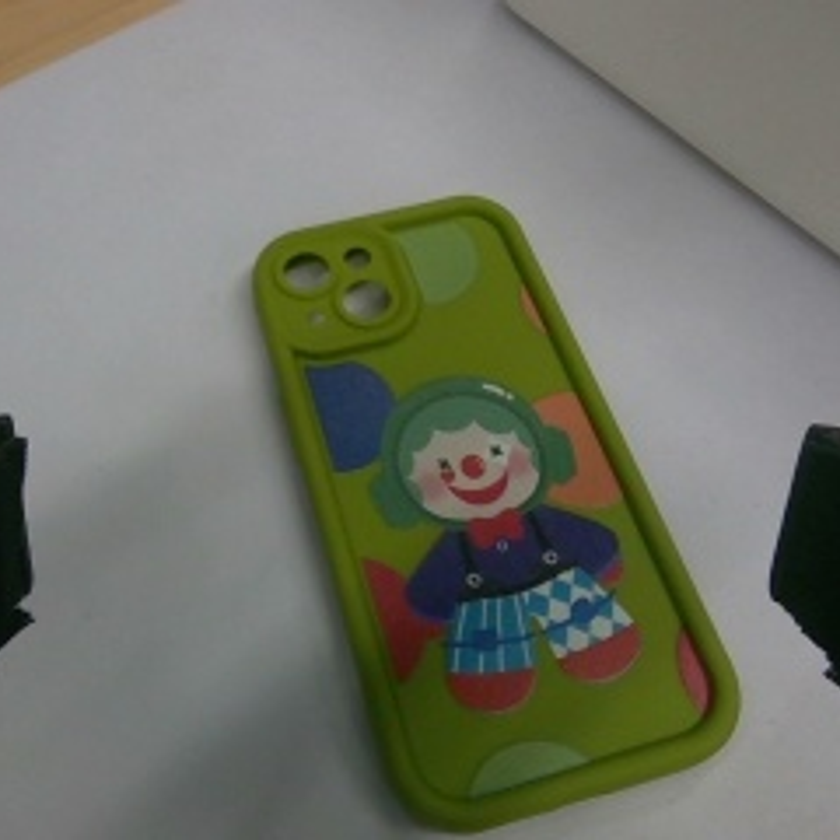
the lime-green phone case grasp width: 0.07 m
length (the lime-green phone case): 0.15 m
